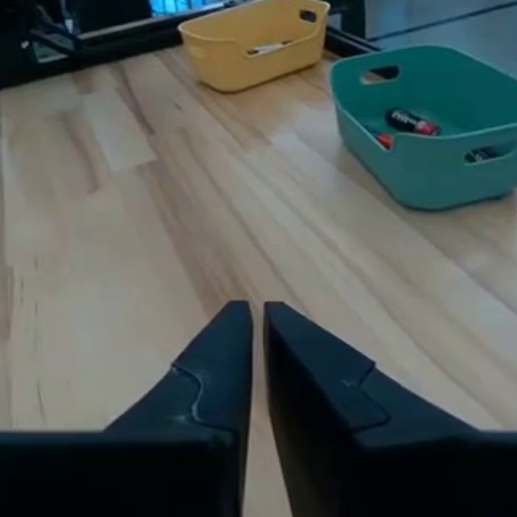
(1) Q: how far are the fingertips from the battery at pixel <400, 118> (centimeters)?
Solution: The fingertips are 36.2 cm from the battery at pixel <400, 118>.
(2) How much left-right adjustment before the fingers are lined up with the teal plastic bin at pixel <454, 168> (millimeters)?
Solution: Around 139 mm right.
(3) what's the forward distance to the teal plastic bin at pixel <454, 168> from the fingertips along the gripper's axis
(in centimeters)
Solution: Approx. 20.6 cm.
